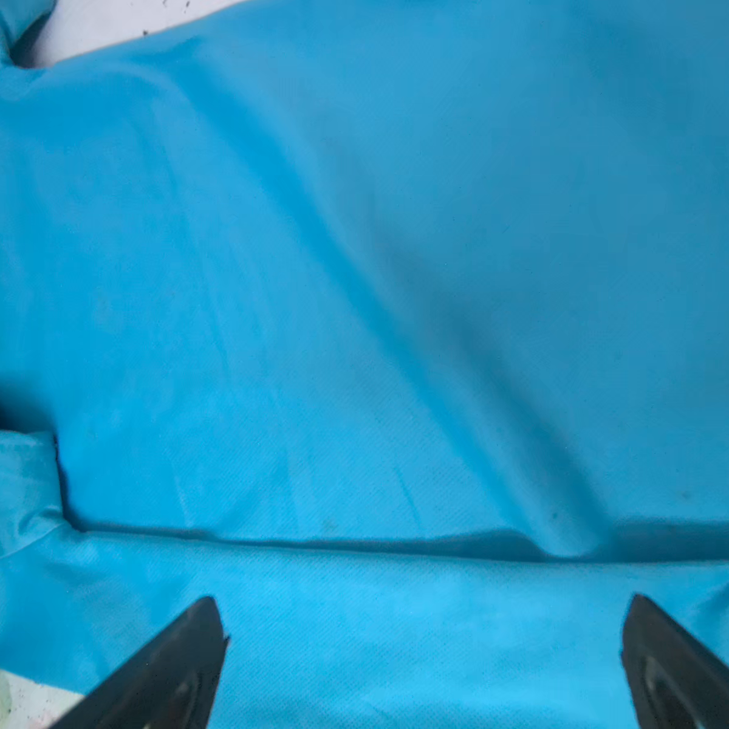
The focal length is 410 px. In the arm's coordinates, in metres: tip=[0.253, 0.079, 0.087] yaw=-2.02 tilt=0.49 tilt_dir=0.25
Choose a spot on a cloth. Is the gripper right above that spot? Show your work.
Cloth: at (406, 266)
Spot straight below the gripper: (477, 499)
Offset right in the image ≈ -0.030 m
Offset up in the image ≈ 0.088 m
Image right, in the arm's axes = (cos(yaw), sin(yaw)) = (cos(-2.02), sin(-2.02)) = (-0.434, -0.901)
Image up, in the arm's axes = (-sin(yaw), cos(yaw)) = (0.901, -0.434)
Move = offset right × image right + offset up × image up = -0.030 × (-0.434, -0.901) + 0.088 × (0.901, -0.434) = (0.092, -0.011) m
Target = tip + move = (0.253, 0.079) + (0.092, -0.011) = (0.345, 0.068) m
Distance to move = √(0.092² + (-0.011)²) = 0.093 m
Lined up (within 0.02 m)? 0.093 ≥ 0.02, so no
